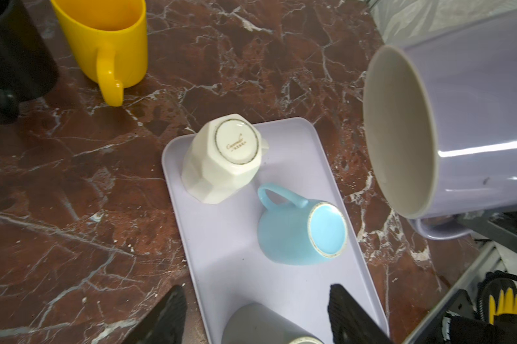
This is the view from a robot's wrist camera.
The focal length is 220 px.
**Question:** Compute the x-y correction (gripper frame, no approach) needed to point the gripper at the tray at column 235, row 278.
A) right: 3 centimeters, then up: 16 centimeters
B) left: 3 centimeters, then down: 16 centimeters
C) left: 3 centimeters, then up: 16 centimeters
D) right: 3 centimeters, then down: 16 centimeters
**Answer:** B) left: 3 centimeters, then down: 16 centimeters

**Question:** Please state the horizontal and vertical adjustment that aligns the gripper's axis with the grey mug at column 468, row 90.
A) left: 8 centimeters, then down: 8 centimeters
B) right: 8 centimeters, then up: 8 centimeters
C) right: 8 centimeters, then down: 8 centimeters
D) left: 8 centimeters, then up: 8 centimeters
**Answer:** B) right: 8 centimeters, then up: 8 centimeters

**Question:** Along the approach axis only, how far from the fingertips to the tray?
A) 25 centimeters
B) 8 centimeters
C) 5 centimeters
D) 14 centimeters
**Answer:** D) 14 centimeters

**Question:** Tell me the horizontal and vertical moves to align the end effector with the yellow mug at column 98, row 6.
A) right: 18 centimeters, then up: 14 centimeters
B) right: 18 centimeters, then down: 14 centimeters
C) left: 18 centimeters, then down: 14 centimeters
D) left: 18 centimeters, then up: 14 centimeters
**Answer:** D) left: 18 centimeters, then up: 14 centimeters

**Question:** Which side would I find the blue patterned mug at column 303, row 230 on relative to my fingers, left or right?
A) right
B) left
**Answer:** A) right

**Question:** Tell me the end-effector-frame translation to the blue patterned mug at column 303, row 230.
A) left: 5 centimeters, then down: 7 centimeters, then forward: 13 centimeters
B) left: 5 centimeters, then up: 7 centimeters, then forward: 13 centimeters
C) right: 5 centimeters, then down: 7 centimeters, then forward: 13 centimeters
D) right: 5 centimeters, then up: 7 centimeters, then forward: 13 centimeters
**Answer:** C) right: 5 centimeters, then down: 7 centimeters, then forward: 13 centimeters

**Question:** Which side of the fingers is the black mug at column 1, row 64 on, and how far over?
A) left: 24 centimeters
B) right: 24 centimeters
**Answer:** A) left: 24 centimeters

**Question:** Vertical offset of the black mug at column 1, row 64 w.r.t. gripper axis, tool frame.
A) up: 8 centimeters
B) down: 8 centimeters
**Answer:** A) up: 8 centimeters

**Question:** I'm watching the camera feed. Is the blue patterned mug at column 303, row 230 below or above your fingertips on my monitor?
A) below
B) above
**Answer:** B) above

